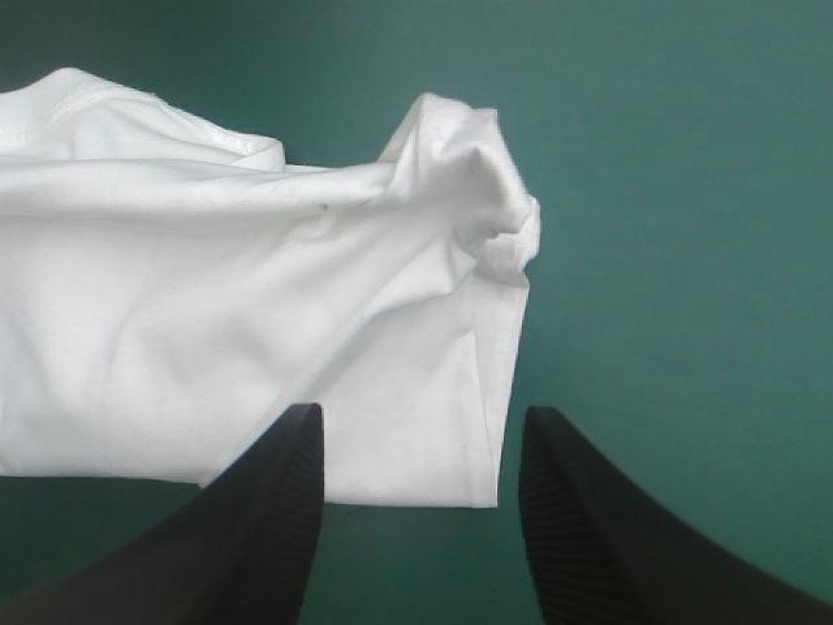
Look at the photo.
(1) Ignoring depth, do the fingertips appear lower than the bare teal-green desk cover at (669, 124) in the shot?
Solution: Yes.
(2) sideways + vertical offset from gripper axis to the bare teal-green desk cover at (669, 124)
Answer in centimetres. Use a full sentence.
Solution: In the end effector's frame, pointing the fingers straight at the bare teal-green desk cover at (669, 124) calls for a shift of 10.2 centimetres to the right and 4.0 centimetres up.
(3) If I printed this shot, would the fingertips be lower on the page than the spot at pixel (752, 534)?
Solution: No.
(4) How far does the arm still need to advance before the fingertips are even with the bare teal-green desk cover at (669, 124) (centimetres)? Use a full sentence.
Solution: To be level with the bare teal-green desk cover at (669, 124), the gripper must still advance 16.6 centimetres.
